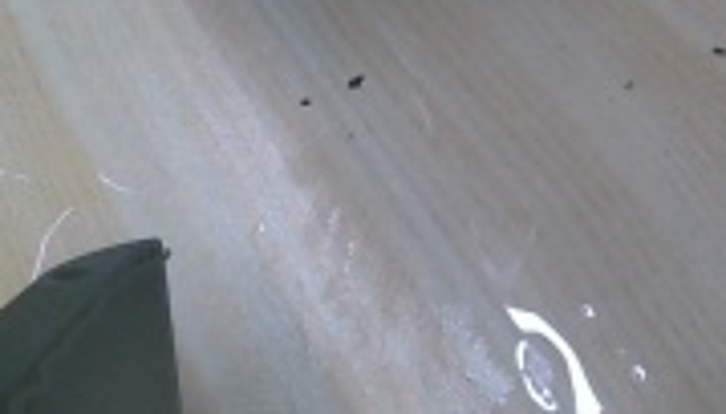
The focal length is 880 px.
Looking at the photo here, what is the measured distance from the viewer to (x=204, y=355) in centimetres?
10.7

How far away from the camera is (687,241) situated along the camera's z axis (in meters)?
0.108

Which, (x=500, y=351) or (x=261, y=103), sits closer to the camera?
(x=500, y=351)

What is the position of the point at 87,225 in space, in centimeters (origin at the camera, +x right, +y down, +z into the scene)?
(-3.5, 0.2, 11.8)

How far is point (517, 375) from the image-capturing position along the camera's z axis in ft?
0.334

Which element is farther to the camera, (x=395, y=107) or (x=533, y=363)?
(x=395, y=107)

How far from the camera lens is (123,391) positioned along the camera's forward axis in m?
0.078

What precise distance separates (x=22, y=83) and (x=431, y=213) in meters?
0.062

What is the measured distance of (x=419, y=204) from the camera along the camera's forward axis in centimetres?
11.5

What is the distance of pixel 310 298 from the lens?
110 millimetres

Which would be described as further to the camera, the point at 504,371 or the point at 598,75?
the point at 598,75

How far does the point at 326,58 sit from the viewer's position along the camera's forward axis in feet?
0.421

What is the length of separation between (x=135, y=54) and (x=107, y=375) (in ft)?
0.225

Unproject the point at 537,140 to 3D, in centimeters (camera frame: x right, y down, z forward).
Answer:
(2.4, -0.9, 11.8)

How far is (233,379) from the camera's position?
105mm

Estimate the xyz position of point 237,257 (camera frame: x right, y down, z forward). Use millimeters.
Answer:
(-15, 6, 113)

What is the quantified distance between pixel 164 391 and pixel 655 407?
0.055 metres

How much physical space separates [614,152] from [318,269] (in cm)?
4.2

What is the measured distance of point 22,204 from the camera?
0.396 ft
